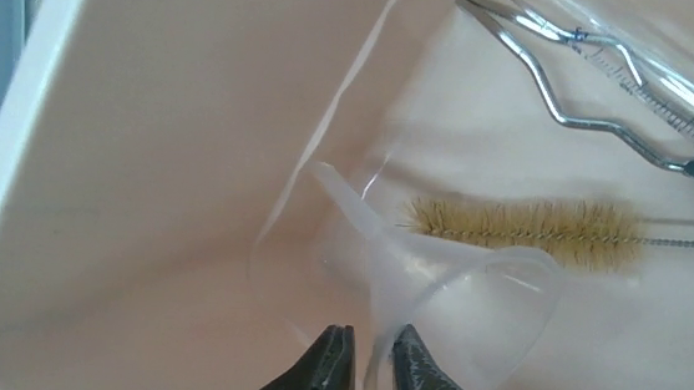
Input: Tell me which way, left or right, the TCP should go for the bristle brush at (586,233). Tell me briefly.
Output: Right, I think.
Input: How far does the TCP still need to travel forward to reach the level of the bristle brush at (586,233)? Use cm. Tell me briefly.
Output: 6.1 centimetres from the fingertips.
